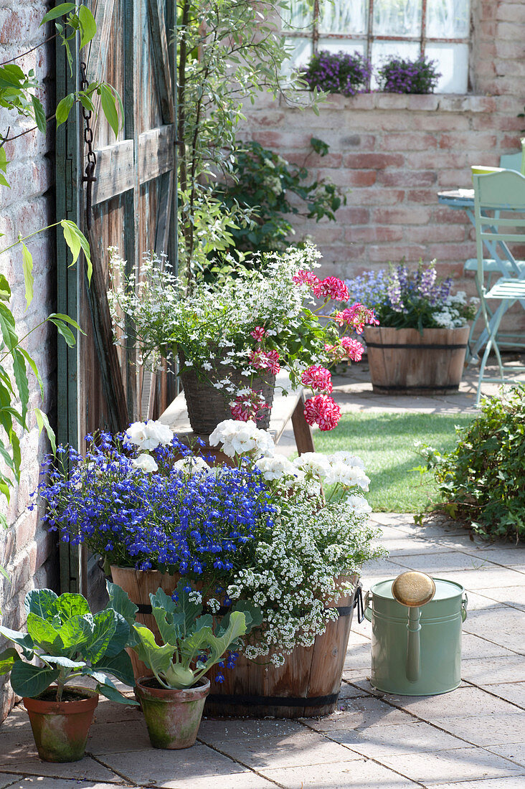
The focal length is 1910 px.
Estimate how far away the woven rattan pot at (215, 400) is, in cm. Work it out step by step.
Edges: (180, 380), (274, 380)
Physical span ≈ 32.6 cm
Span in pixels = 274 − 180 = 94 px
Depth = focal length × physical span ÷ span in pixels = 1910 × 32.6 ÷ 94 = 662.4 cm
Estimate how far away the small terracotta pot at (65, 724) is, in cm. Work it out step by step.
Edges: (22, 701), (98, 701)
Physical span ≈ 17.1 cm
Span in pixels = 98 − 22 = 76 px
Depth = focal length × physical span ÷ span in pixels = 1910 × 17.1 ÷ 76 = 429.8 cm
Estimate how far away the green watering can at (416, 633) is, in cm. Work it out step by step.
Edges: (415, 570), (415, 695)
Physical span ≈ 34.0 cm
Span in pixels = 695 − 570 = 125 px
Depth = focal length × physical span ÷ span in pixels = 1910 × 34.0 ÷ 125 = 519.5 cm
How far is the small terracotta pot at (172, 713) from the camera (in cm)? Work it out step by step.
Edges: (135, 688), (210, 688)
Physical span ≈ 17.5 cm
Span in pixels = 210 − 135 = 75 px
Depth = focal length × physical span ÷ span in pixels = 1910 × 17.5 ÷ 75 = 445.7 cm
